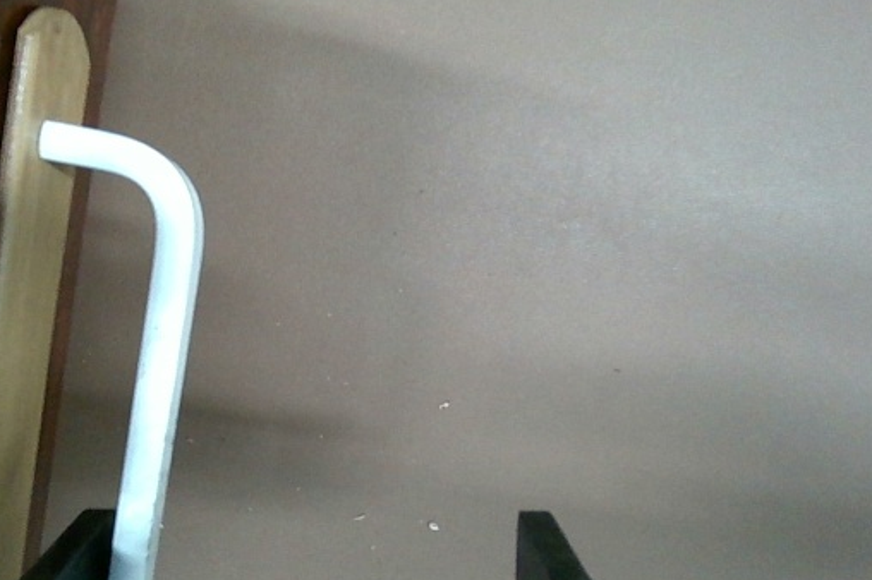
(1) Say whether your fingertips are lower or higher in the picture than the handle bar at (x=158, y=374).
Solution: lower
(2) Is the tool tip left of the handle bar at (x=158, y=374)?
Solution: no
